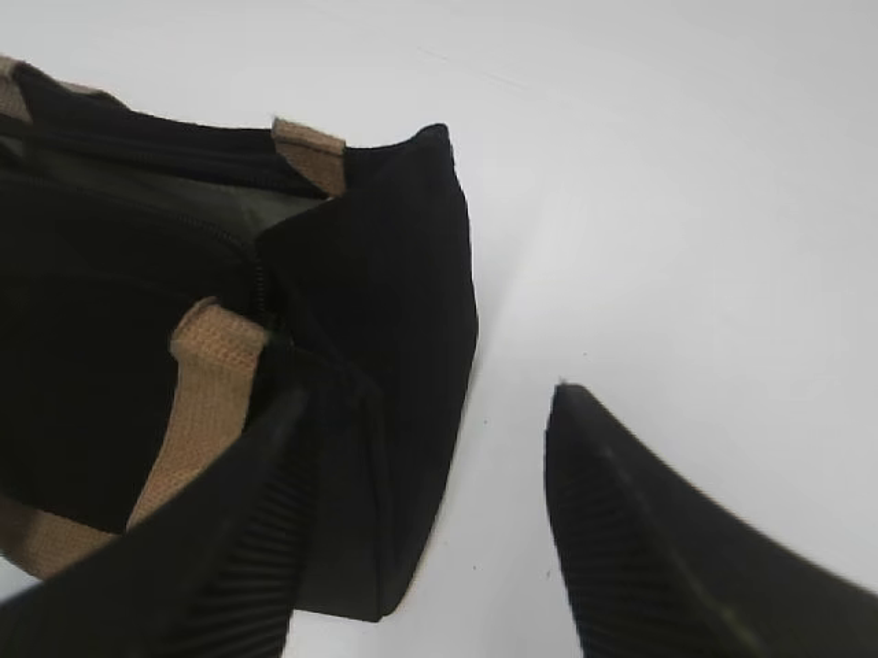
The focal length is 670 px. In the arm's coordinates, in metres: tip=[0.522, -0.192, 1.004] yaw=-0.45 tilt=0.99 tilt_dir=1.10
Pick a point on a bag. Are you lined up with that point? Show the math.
Bag: pixel (239, 322)
Spot straight below the gripper: (412, 616)
Gap right in the image ≈ -0.051 m
Gap up in the image ≈ 0.053 m
Image right, in the arm's axes = (cos(yaw), sin(yaw)) = (cos(-0.45), sin(-0.45)) = (0.900, -0.435)
Image up, in the arm's axes = (-sin(yaw), cos(yaw)) = (0.435, 0.900)
Move = gap right × image right + gap up × image up = -0.051 × (0.900, -0.435) + 0.053 × (0.435, 0.900) = (-0.023, 0.070) m
Target = tip + move = (0.522, -0.192) + (-0.023, 0.070) = (0.499, -0.122) m
Length of the move = √((-0.023)² + 0.070²) = 0.074 m
Lined up (within 0.02 m)? 0.074 ≥ 0.02, so no
